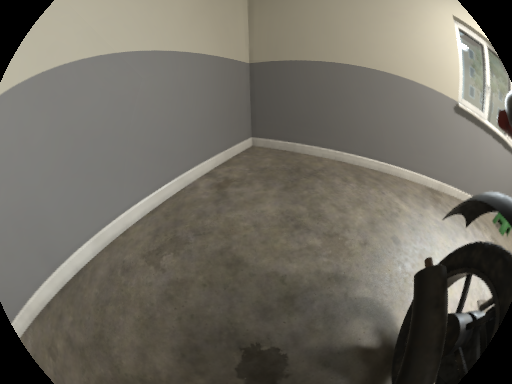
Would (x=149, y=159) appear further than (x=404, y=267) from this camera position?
Yes

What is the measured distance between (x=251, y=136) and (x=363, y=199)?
143.7cm

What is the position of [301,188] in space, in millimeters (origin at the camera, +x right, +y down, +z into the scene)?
(319, -25, 1147)

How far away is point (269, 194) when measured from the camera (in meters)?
1.093

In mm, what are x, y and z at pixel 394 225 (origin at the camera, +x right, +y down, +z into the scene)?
(852, 206, 771)

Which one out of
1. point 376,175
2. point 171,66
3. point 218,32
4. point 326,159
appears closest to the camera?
point 171,66

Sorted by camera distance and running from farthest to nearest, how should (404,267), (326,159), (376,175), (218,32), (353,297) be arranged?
(326,159), (376,175), (218,32), (404,267), (353,297)

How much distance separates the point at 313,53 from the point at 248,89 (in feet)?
2.649

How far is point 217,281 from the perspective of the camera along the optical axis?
0.585m

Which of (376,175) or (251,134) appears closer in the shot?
(376,175)

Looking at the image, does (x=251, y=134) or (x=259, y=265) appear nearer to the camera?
(x=259, y=265)

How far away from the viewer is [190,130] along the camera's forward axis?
112.1cm

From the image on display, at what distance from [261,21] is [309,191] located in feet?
6.022

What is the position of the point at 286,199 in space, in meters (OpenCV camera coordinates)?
(0.192, 0.047, 1.042)

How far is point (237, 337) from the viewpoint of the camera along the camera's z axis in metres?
0.398

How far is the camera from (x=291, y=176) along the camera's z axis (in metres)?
1.299

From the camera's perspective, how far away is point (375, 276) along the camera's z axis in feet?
1.755

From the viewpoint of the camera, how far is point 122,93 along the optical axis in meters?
0.580

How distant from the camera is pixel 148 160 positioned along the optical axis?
877 millimetres

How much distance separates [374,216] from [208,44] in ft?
5.697

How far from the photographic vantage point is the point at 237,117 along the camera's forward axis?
5.241ft

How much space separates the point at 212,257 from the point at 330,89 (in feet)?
5.438

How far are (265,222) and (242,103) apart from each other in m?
1.329
